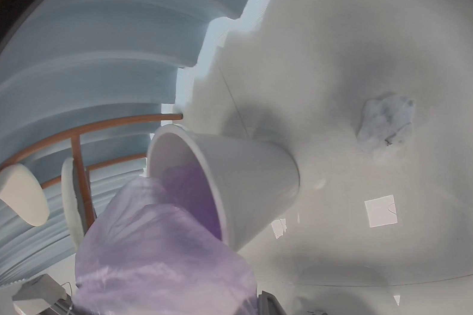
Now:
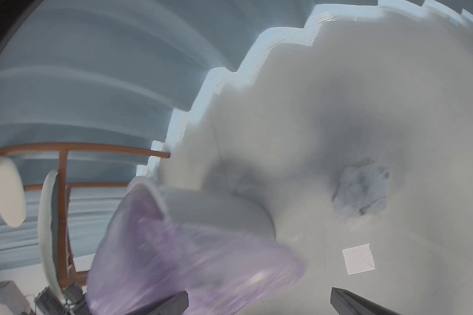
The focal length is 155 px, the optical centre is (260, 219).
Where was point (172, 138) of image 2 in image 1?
[182, 98]
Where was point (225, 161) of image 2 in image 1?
[241, 108]
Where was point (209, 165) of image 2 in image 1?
[225, 115]
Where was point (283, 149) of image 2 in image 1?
[300, 87]
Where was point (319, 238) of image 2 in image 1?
[344, 175]
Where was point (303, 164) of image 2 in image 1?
[323, 100]
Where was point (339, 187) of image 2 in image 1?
[363, 120]
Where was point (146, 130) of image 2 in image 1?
[154, 95]
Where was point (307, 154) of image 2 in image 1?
[327, 90]
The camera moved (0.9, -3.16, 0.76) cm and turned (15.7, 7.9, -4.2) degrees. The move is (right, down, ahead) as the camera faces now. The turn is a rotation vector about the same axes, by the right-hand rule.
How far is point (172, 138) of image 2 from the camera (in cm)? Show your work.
Match in image 1: (182, 98)
Lens distortion: too large to triangulate
Depth by eye ≈ 54.2 cm
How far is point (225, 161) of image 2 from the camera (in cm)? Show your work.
Match in image 1: (241, 108)
Lens distortion: too large to triangulate
Depth by eye ≈ 40.1 cm
